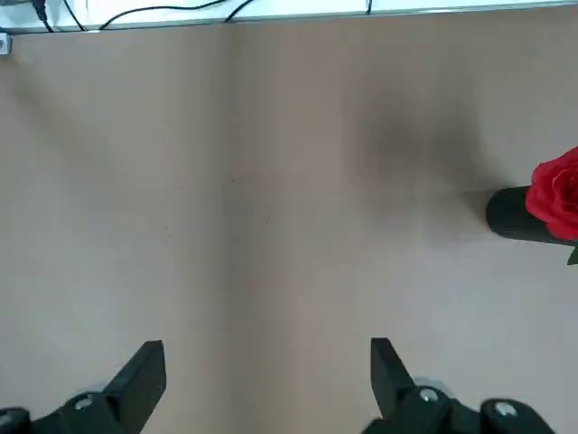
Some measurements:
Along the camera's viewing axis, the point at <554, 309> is 65.5 cm out.
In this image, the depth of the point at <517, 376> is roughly 65.7 cm.
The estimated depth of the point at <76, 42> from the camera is 67.1 cm.
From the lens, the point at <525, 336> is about 65.6 cm away.
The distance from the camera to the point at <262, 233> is 66.5 cm.
